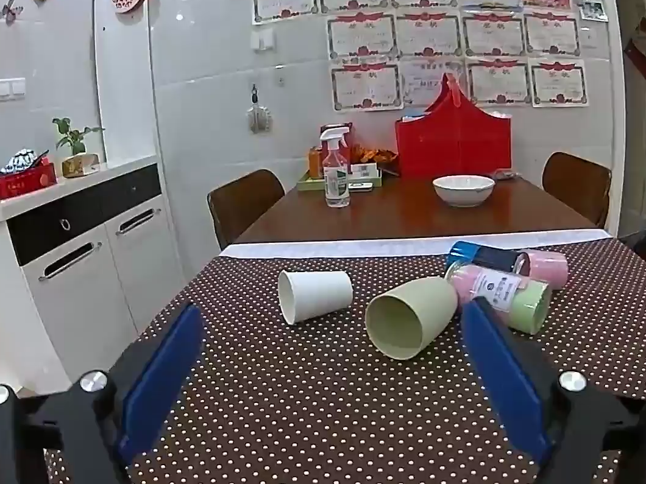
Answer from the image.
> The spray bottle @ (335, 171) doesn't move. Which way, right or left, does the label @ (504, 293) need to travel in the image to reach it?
Left
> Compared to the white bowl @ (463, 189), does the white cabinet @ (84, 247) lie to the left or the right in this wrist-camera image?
Left
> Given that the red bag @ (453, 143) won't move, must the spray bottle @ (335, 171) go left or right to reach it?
Right
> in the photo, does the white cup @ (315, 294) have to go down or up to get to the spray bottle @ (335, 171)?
Up
